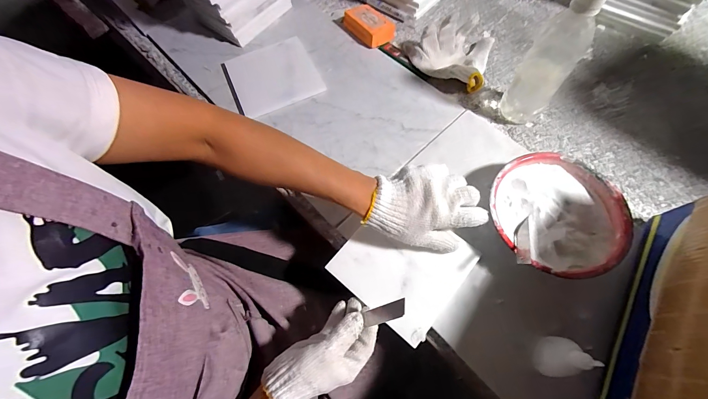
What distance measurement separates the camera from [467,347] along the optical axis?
382 mm

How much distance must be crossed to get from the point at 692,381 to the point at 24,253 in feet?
1.54

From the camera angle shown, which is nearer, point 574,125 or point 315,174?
point 315,174

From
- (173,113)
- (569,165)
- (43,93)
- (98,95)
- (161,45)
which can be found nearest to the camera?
(43,93)

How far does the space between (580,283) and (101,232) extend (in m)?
0.51

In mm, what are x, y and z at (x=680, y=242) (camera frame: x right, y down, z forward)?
(364, 48, 339)

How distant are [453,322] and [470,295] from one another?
0.138ft

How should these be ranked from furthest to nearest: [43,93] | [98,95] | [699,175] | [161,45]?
[161,45]
[699,175]
[98,95]
[43,93]

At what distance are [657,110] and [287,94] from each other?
63.2cm

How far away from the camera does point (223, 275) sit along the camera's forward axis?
0.45m

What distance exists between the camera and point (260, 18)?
613 millimetres

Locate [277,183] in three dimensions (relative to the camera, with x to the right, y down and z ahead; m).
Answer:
(-0.087, -0.018, 0.344)

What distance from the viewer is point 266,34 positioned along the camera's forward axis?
0.62 m

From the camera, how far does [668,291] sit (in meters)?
0.32

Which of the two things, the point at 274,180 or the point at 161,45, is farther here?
the point at 161,45

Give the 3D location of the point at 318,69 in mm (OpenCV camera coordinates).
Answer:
(-68, -247, 577)

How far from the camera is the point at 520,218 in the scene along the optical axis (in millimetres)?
402

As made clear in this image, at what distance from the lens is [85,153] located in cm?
22.2

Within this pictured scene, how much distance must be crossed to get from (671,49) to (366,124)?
1.866 feet

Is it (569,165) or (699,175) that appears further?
(699,175)

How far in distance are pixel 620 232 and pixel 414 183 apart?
269 mm

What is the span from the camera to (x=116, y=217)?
215 millimetres

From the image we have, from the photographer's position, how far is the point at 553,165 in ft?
1.41
